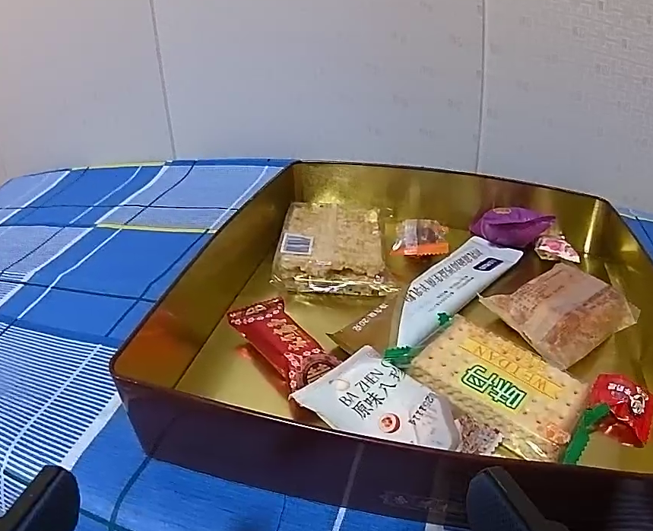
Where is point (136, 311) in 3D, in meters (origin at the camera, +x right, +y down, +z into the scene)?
(-0.129, 0.030, 0.297)

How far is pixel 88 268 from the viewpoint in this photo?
353 millimetres

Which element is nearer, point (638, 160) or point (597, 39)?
point (597, 39)

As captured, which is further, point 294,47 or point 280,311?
point 294,47

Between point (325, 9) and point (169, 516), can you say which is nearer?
point (169, 516)

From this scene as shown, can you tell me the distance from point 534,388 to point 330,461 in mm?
109

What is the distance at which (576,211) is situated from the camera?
1.158 ft

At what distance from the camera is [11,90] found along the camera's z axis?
58.7 centimetres

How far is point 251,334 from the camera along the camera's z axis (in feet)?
0.839

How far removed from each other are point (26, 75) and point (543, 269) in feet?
2.392

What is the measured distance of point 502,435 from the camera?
0.190 meters

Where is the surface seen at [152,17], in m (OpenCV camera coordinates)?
(-0.209, -0.327, 0.507)

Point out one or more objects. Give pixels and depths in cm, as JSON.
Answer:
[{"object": "gold-lined tin box", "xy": [193, 348], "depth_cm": 25.3}, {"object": "red candy", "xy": [622, 409], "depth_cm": 19.6}, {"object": "brown bar", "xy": [558, 314], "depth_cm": 24.3}, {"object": "purple sweet", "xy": [508, 224], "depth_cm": 32.8}, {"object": "white pouch", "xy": [372, 405], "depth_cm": 20.2}, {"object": "white stick pack", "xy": [459, 276], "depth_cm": 30.9}]

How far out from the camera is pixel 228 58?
52.3cm

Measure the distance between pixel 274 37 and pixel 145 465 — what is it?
0.480 metres

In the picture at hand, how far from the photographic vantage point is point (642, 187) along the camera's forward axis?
479 millimetres

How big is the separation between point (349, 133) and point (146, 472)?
451mm

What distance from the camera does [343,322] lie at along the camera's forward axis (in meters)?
0.287
